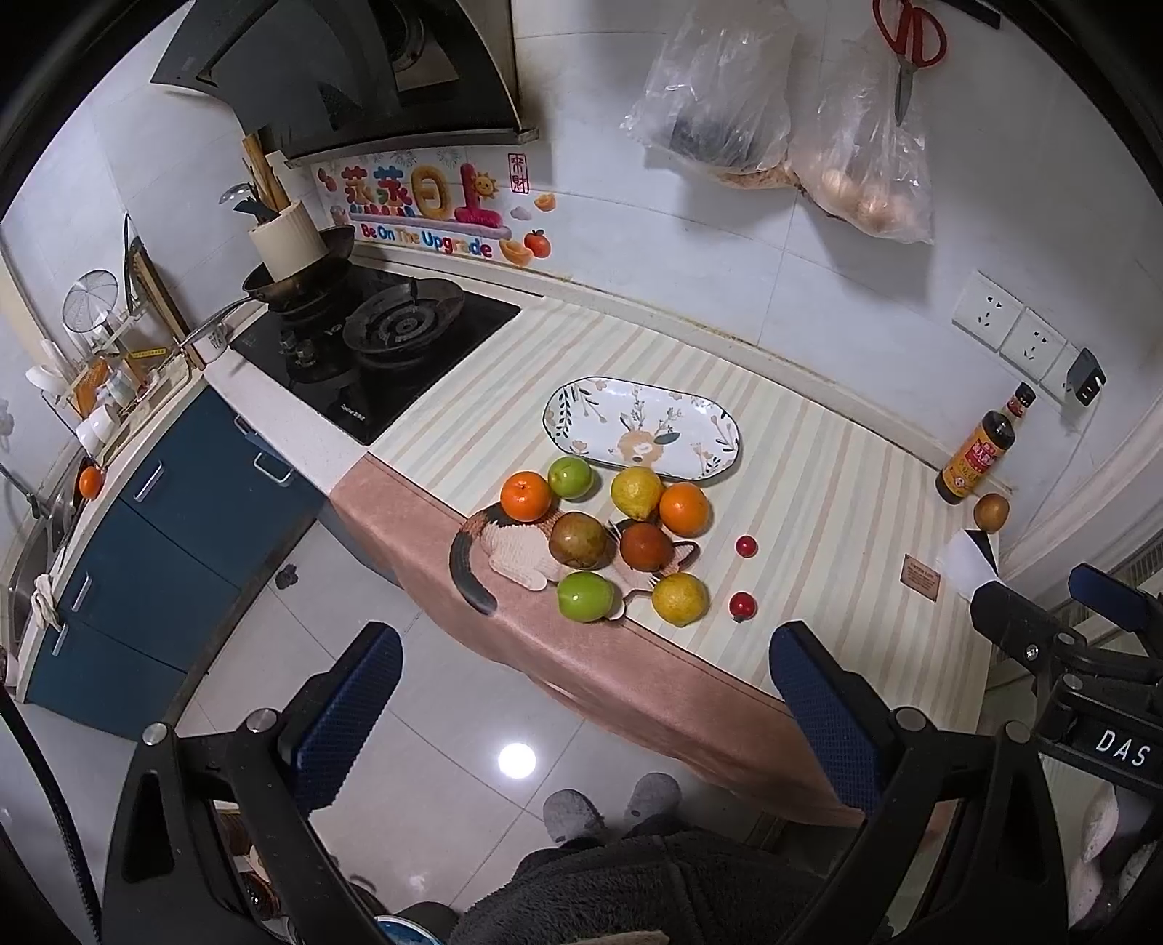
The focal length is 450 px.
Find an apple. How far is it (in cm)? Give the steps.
Position in the image: (571, 477)
Opposite edges: (547, 477), (592, 477)
Span in pixels = 592 − 547 = 45 px
Actual span ≈ 5.6 cm
Distance from the camera = focal length × actual span ÷ span in pixels = 450 × 5.6 ÷ 45 = 56.0 cm
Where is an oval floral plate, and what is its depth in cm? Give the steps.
Position in the image: (611, 421)
Opposite edges: (545, 408), (738, 447)
Span in pixels = √((738 − 545)² + (447 − 408)²) = 197 px
Actual span ≈ 27.9 cm
Distance from the camera = focal length × actual span ÷ span in pixels = 450 × 27.9 ÷ 197 = 63.7 cm
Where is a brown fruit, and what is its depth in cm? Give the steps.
Position in the image: (648, 549)
Opposite edges: (626, 529), (664, 566)
Span in pixels = √((664 − 626)² + (566 − 529)²) = 53 px
Actual span ≈ 6.0 cm
Distance from the camera = focal length × actual span ÷ span in pixels = 450 × 6.0 ÷ 53 = 50.9 cm
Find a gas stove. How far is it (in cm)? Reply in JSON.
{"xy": [369, 339], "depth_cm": 74.8}
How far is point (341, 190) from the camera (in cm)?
86.1
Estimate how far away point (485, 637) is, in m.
0.57
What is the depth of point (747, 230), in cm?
52.9
